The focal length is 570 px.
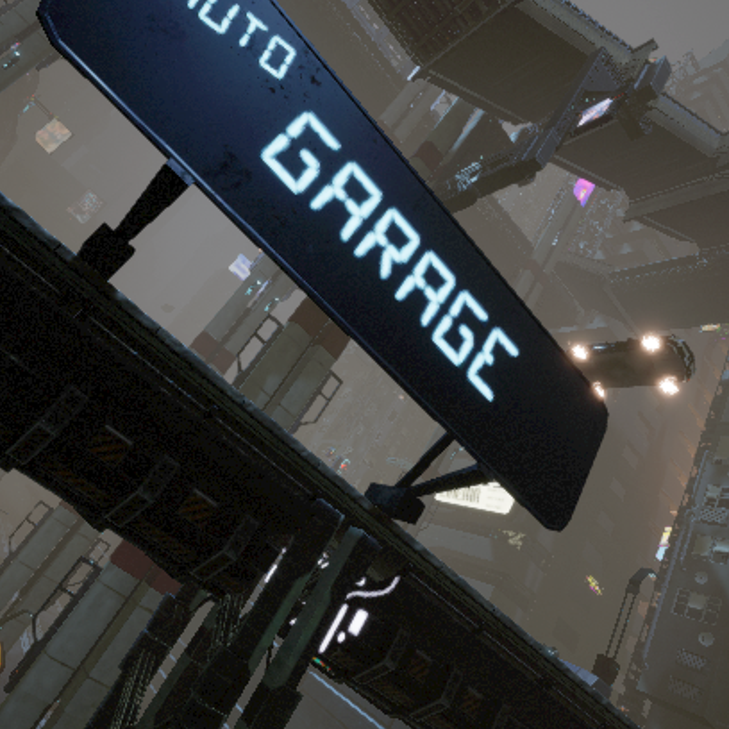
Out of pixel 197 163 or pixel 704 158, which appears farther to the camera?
pixel 704 158

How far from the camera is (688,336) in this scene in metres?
53.5

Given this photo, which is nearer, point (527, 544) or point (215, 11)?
point (215, 11)

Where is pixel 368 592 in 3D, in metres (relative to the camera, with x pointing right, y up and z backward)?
(0.05, -3.46, -8.82)

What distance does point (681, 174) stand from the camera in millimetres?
27568

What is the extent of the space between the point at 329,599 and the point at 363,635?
2.27ft

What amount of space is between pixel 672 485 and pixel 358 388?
127 feet

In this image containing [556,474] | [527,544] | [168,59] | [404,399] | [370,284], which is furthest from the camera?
[404,399]

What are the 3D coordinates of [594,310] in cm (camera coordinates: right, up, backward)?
(1841, 445, -4637)

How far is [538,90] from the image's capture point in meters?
22.9

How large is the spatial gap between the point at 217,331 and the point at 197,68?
80.5ft

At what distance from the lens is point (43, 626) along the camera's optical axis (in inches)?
1797

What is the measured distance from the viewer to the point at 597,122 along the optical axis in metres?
17.6

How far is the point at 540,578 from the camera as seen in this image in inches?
1565

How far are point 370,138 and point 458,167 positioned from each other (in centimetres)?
1828

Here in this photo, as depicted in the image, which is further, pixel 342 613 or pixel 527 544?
pixel 527 544

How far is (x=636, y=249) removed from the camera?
50.4 m

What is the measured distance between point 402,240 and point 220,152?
2131mm

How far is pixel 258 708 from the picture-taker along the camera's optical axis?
788 cm

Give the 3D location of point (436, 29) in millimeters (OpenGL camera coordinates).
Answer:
(2393, 11219, -18882)

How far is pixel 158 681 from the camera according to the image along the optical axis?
114 ft

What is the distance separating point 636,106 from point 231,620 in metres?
21.8

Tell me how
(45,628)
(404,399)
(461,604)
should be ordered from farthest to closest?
1. (404,399)
2. (45,628)
3. (461,604)
